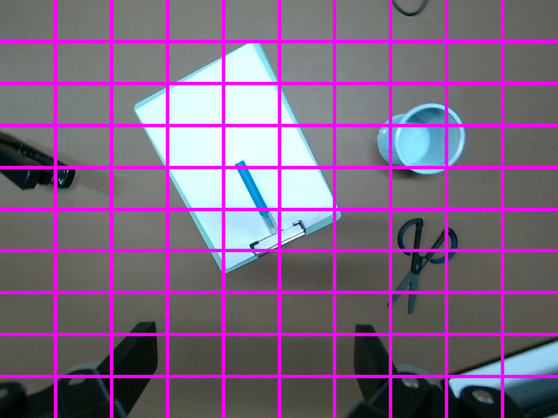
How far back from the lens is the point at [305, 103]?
About 526 mm from the camera.
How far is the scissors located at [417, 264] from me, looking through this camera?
Roughly 553 mm from the viewpoint.
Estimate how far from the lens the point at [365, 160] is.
Close to 536 mm.
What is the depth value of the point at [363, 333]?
The camera is 138 mm from the point at [363, 333].
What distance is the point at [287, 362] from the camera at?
About 593 mm.
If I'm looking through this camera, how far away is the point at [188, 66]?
Maybe 524 mm.
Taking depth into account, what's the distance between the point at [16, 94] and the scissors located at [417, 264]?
About 705 mm apart.
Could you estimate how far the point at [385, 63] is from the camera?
513 mm from the camera.
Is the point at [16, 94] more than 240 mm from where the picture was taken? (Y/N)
Y.
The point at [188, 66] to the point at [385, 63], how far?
I'd say 304 mm.
